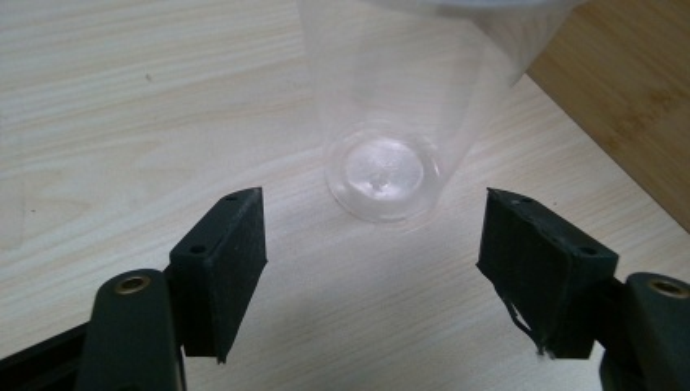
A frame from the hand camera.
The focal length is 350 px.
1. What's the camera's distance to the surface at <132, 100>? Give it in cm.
About 16.9 cm from the camera.
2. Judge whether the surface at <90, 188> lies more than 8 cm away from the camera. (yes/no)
Yes.
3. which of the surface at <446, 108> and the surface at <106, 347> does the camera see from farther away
The surface at <446, 108> is farther.
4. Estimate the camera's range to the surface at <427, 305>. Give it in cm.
It's 12.3 cm away.
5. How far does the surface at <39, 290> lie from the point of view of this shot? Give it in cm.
I'd estimate 12.2 cm.
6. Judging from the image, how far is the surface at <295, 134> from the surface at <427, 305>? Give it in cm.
Roughly 9.2 cm in a straight line.
